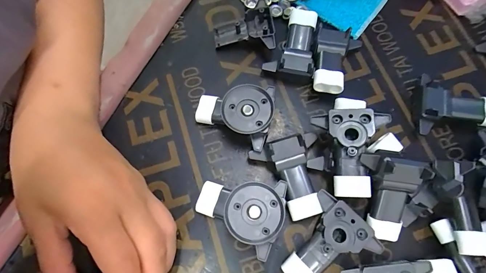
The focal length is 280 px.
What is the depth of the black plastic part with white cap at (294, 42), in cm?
25.7
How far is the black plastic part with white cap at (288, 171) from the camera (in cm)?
22.2
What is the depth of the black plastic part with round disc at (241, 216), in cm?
21.4
